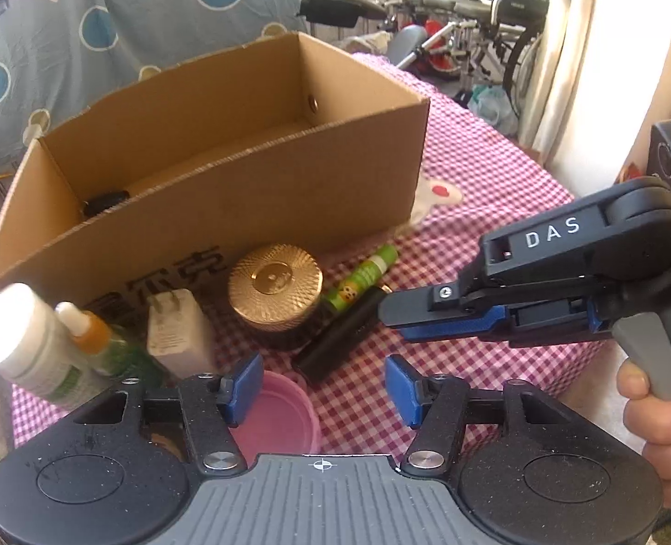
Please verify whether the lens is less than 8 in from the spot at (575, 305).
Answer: Yes
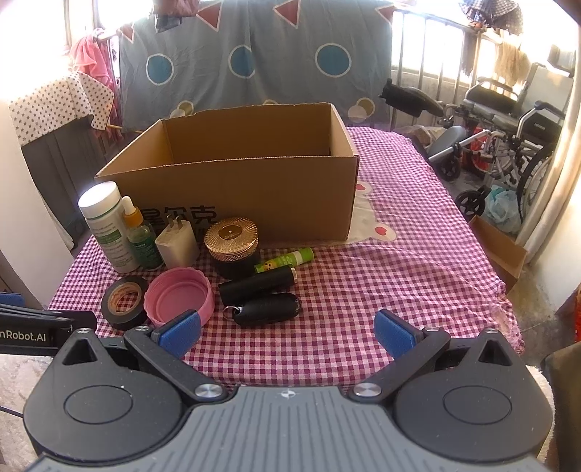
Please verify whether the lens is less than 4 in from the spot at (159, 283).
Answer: No
